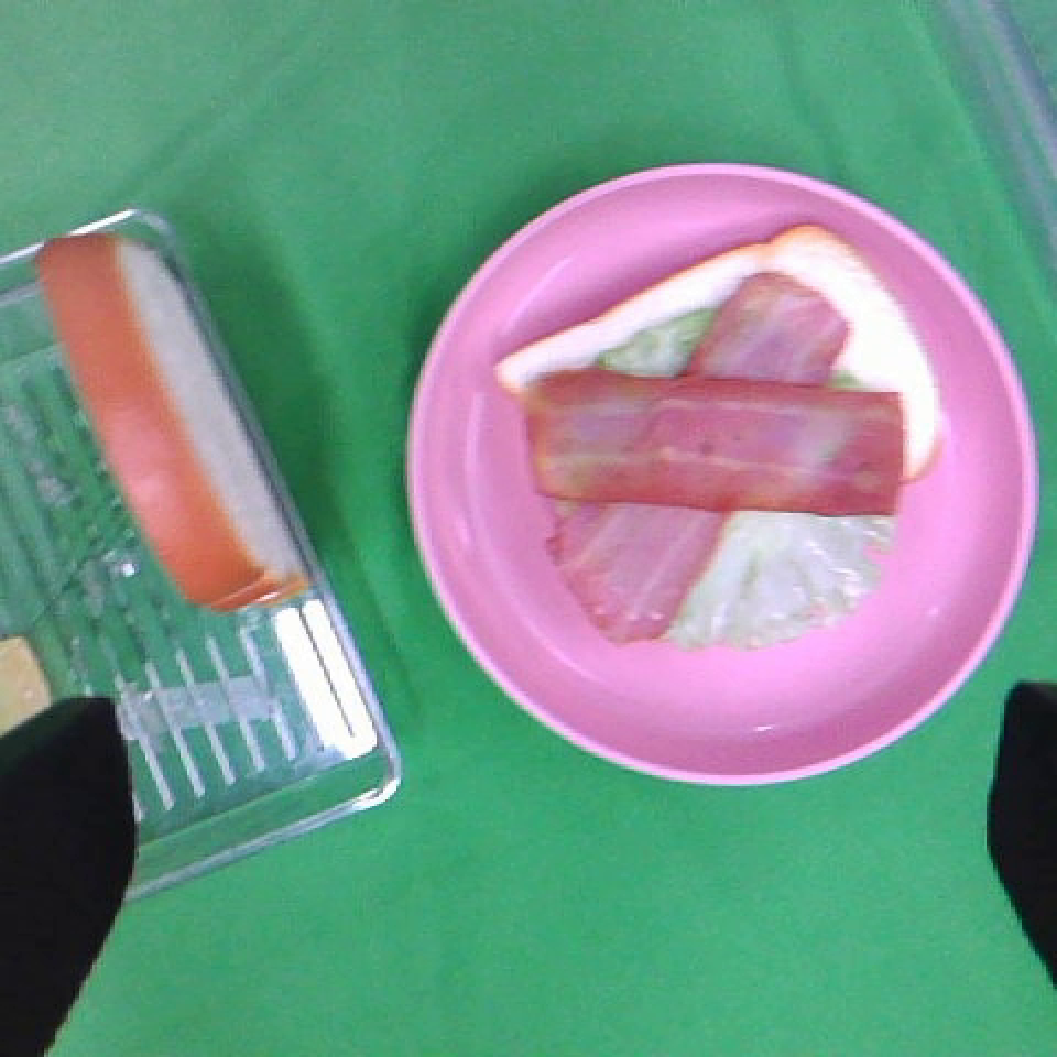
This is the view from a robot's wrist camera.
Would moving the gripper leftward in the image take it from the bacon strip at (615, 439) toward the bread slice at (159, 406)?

yes

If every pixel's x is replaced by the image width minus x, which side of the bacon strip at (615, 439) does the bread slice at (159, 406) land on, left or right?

right

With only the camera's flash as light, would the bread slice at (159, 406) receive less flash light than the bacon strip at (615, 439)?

no

